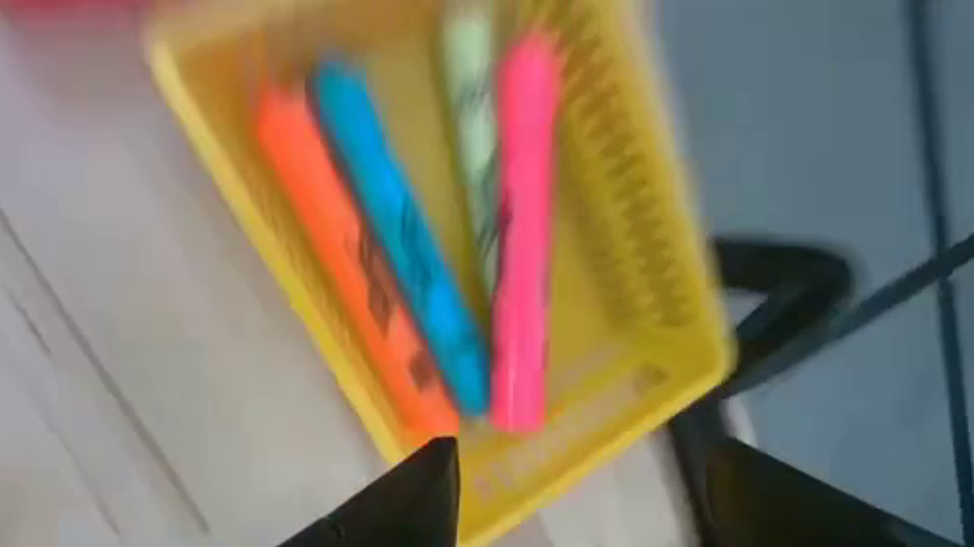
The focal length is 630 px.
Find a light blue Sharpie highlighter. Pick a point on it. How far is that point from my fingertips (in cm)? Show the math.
Where the fingertips would meet: at (583, 457), depth ≈ 10.9 cm
Light blue Sharpie highlighter: at (342, 104), depth ≈ 17.8 cm
Ahead = object depth - fingertip depth = 17.8 - 10.9 = 6.9 cm
Right of the fingertips ≈ -6.2 cm
Down from the fingertips ≈ -8.9 cm
Straight-line distance = √(ahead² + right² + down²) = √(6.9² + (-6.2)² + (-8.9)²) = 12.9 cm
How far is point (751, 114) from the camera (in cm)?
129.6
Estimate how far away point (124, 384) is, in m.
0.190
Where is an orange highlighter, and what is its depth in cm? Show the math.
Position in the image: (351, 257)
Edge pixels: (329, 278), (380, 252)
Apparent span = √((380 - 329)² + (278 - 252)²) = 57 px
True span ≈ 1.7 cm
Distance from the camera = focal length × true span / apparent span = 630 × 1.7 / 57 = 18.8 cm
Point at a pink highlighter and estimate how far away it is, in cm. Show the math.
Position in the image: (531, 64)
Edge pixels: (500, 232), (550, 233)
Apparent span = √((550 - 500)² + (233 - 232)²) = 50 px
True span ≈ 1.6 cm
Distance from the camera = focal length × true span / apparent span = 630 × 1.6 / 50 = 20.2 cm
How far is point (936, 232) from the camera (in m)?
1.627
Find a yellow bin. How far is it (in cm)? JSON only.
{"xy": [643, 347], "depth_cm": 23.3}
